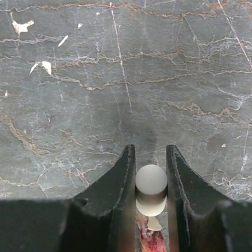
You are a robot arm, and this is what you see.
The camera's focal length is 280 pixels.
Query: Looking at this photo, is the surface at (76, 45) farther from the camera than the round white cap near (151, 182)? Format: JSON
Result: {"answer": true}
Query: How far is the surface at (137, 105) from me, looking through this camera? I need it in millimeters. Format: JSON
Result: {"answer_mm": 170}
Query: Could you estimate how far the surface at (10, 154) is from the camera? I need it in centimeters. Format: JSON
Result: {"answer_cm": 16.1}
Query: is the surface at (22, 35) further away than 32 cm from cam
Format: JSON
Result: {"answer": false}
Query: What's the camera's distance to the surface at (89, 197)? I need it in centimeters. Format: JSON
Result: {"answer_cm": 8.1}
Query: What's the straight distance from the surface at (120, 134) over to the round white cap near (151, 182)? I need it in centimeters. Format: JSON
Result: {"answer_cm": 5.1}
